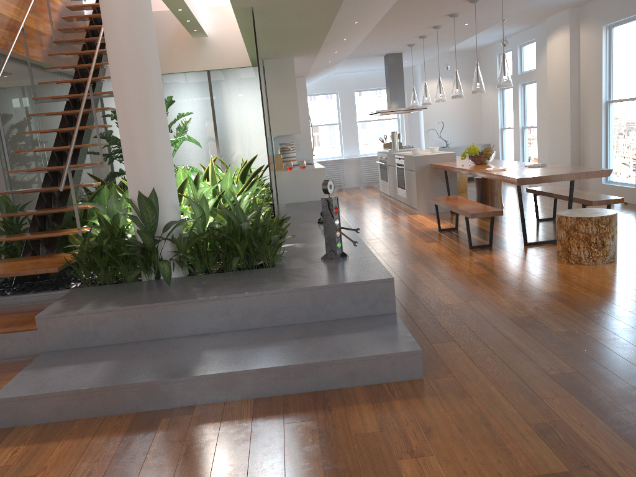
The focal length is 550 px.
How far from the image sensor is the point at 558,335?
3144mm

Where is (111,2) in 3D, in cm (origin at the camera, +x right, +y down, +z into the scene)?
(-131, -150, 349)

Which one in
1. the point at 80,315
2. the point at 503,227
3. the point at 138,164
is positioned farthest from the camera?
the point at 503,227

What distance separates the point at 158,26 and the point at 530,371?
678cm

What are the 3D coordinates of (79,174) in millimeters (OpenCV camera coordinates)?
(-2149, -580, 4969)

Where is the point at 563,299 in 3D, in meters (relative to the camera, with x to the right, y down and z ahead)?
(1.66, 0.41, 3.73)

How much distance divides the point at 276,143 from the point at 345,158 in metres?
2.87

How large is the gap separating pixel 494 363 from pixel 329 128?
10.1 m

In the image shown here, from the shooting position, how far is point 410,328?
11.4ft

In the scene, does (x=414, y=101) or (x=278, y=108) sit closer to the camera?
(x=278, y=108)

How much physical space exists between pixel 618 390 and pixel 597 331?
2.42 ft

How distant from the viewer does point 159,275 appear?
3799mm

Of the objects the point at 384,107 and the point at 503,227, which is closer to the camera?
the point at 503,227

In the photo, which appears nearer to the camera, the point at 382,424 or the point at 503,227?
the point at 382,424

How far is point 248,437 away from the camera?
7.74ft

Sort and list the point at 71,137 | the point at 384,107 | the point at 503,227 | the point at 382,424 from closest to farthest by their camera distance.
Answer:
the point at 382,424 < the point at 71,137 < the point at 503,227 < the point at 384,107

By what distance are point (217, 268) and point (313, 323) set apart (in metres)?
0.94

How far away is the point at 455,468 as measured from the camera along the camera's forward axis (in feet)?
6.62

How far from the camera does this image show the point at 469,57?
38.7 feet

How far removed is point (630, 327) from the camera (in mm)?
3155

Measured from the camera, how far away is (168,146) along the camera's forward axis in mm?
3776

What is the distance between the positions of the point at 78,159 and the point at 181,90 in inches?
123

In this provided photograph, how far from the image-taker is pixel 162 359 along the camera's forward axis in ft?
9.59
